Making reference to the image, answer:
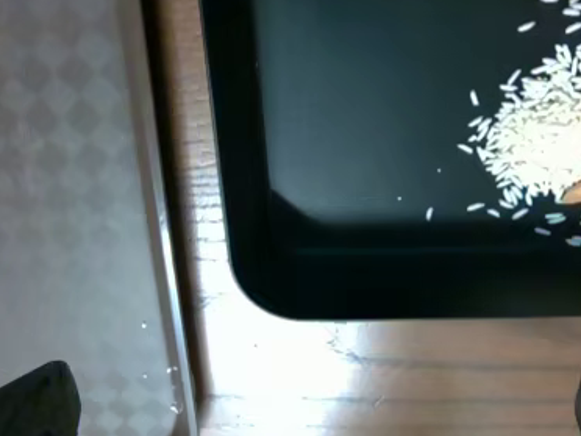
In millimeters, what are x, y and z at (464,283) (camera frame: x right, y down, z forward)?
(71, 27, 202)

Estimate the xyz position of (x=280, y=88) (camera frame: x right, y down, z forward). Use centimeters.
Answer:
(-0.4, -5.1, 19.9)

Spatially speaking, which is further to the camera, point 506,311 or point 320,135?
point 320,135

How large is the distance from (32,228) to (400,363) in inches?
7.18

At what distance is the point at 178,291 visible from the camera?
0.231 meters

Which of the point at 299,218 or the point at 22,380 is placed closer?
the point at 22,380

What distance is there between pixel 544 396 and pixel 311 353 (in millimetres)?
118

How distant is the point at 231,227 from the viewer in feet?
0.601

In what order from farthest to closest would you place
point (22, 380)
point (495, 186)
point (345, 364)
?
point (345, 364), point (495, 186), point (22, 380)

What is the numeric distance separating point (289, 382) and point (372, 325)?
53 mm

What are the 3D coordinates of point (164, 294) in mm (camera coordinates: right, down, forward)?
(-58, 36, 238)

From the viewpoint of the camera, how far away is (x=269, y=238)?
217 mm

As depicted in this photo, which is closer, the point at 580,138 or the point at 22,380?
the point at 22,380

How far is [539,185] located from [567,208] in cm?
1.7

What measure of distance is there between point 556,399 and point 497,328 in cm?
5.3

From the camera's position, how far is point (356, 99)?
198 millimetres

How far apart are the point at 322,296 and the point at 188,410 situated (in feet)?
0.320

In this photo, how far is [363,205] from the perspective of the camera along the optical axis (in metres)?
0.214

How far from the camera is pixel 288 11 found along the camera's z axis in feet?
0.621

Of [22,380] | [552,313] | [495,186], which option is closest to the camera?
[22,380]

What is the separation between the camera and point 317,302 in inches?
7.80

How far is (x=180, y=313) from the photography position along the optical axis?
0.753 feet

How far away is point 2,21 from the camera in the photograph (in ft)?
0.660
